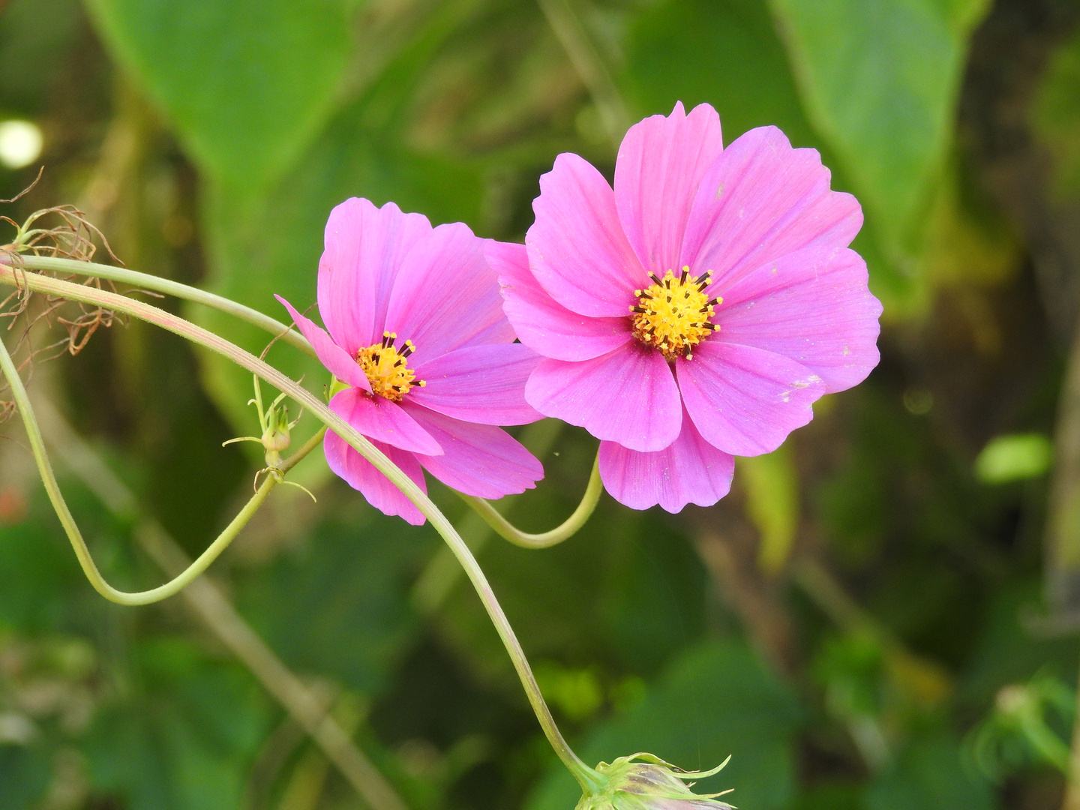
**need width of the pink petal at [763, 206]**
approximately 2.1 centimetres

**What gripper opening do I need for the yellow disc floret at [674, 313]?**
approximately 1.5 centimetres

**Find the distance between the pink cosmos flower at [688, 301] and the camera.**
approximately 28.3 centimetres

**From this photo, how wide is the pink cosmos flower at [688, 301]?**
approximately 6.7 centimetres

